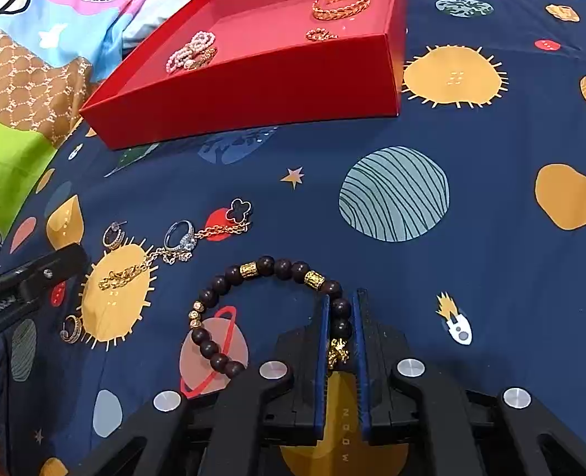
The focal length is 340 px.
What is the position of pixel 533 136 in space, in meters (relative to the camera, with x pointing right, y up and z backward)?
(0.117, 0.049, -0.133)

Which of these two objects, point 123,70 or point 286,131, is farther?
point 123,70

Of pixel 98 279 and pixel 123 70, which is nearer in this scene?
pixel 98 279

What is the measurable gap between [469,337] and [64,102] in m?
0.498

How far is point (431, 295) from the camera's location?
11.7cm

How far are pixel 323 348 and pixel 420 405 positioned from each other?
32 millimetres

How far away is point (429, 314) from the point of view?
0.114 m

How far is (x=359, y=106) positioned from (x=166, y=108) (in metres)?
0.123

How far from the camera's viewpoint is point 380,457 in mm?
94

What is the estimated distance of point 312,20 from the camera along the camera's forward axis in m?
0.271

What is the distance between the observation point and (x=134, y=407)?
135 millimetres

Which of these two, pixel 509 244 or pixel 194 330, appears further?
pixel 194 330

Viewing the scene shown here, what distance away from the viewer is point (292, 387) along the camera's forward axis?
0.079 meters

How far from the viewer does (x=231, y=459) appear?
0.179 feet

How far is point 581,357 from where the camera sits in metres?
0.083

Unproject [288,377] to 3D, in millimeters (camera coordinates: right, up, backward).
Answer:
(-2, -34, -78)

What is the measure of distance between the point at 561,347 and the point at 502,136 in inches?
4.07
